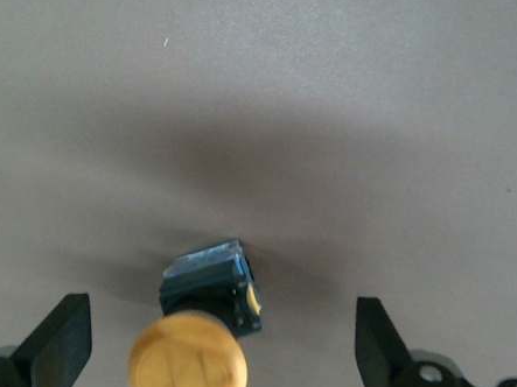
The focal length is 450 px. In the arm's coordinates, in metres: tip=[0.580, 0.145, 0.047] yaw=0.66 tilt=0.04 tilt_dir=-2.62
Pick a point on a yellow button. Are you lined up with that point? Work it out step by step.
Yellow button: at (188, 367)
Going straight down, the gripper lands at: (227, 308)
Gap right in the image ≈ -0.010 m
Gap up in the image ≈ -0.008 m
Image right, in the arm's axes = (cos(yaw), sin(yaw)) = (cos(0.66), sin(0.66)) = (0.790, 0.613)
Image up, in the arm's axes = (-sin(yaw), cos(yaw)) = (-0.613, 0.790)
Move = gap right × image right + gap up × image up = -0.010 × (0.790, 0.613) + (-0.008) × (-0.613, 0.790) = (-0.003, -0.012) m
New position = tip + move = (0.580, 0.145) + (-0.003, -0.012) = (0.577, 0.133) m
Length of the move = √((-0.003)² + (-0.012)²) = 0.012 m
Lined up (within 0.02 m)? 0.012 < 0.02, so yes
